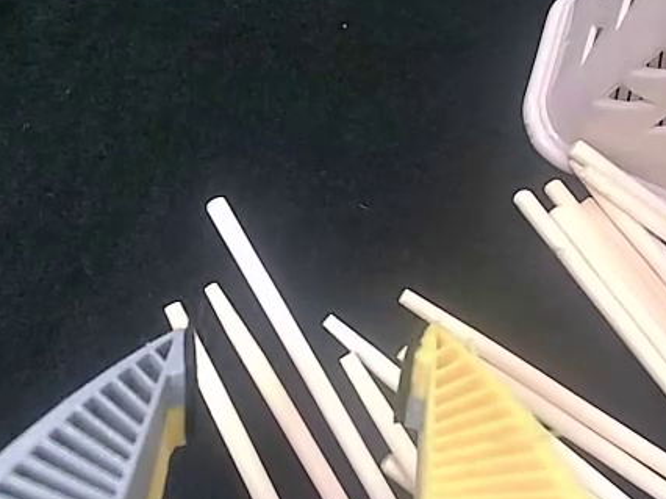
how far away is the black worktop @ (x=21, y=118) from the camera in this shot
It's roughly 184 millimetres from the lens.
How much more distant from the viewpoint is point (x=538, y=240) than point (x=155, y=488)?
I'd say 111 millimetres.
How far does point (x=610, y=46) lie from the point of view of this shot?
Close to 194 millimetres.
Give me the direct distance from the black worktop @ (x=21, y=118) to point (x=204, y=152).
Close to 49 millimetres.
